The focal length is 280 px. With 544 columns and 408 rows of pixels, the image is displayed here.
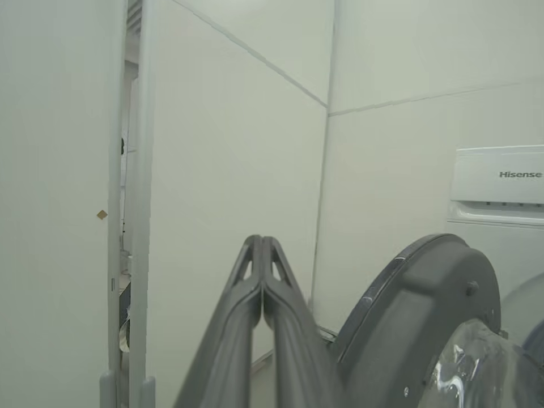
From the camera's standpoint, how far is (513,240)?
0.424 metres

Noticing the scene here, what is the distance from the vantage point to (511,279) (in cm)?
43.0

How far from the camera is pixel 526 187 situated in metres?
0.417

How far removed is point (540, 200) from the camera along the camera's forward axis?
404 mm

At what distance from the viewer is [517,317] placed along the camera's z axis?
43.1 centimetres

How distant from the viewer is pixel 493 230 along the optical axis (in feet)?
1.441

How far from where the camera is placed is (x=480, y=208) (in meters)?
0.457

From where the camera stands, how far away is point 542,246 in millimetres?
403
